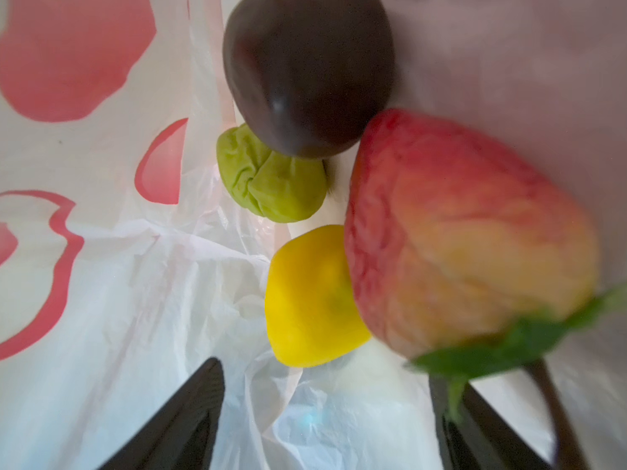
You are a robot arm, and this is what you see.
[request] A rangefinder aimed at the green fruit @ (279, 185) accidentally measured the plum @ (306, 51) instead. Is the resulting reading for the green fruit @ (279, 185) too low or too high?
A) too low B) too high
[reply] A) too low
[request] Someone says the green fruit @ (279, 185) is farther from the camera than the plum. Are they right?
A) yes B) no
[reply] A) yes
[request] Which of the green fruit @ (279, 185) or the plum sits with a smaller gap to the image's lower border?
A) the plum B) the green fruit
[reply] B) the green fruit
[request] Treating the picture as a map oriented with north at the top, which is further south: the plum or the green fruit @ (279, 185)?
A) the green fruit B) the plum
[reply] A) the green fruit
